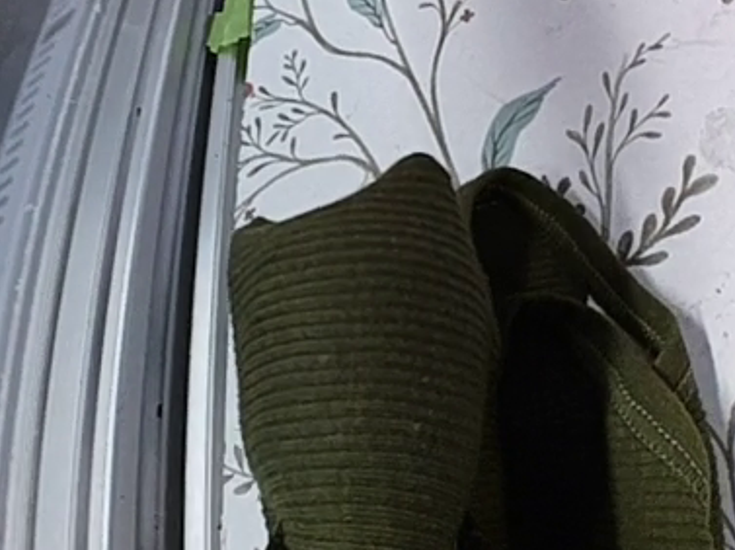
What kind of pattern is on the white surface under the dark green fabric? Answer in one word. Floral
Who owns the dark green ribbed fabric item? The photo can't show who owns it.
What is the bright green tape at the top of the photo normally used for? Tape is normally used for sticking things together or holding them in place.
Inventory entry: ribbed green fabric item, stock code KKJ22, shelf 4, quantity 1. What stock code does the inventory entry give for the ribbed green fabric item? The stock code given is KKJ22.
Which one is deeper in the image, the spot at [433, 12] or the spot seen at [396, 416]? spot at [433, 12]
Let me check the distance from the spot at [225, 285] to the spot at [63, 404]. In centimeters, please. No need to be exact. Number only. 7
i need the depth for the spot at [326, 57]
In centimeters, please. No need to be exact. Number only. 19
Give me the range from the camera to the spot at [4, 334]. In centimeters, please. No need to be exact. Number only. 23
